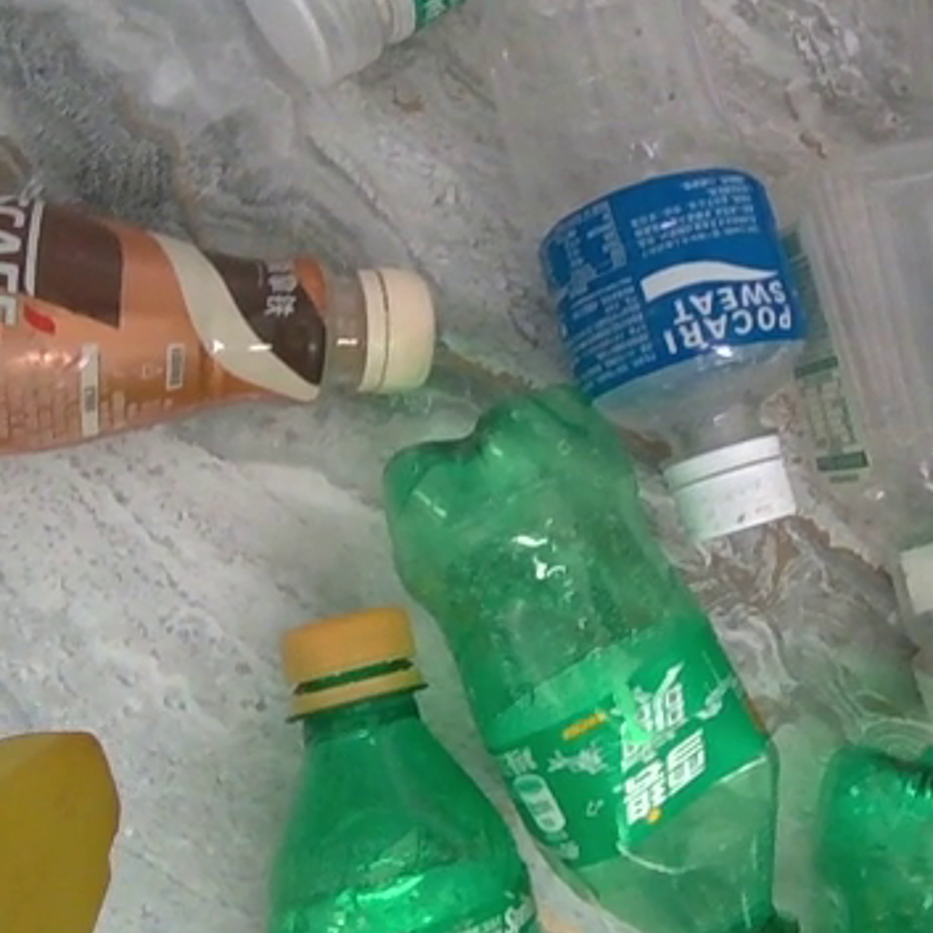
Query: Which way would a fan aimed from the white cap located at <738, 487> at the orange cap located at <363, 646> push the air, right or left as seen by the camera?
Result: left
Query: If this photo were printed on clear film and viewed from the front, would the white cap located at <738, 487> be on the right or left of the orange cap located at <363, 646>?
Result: right
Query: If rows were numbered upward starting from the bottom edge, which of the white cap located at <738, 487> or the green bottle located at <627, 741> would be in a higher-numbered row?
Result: the white cap
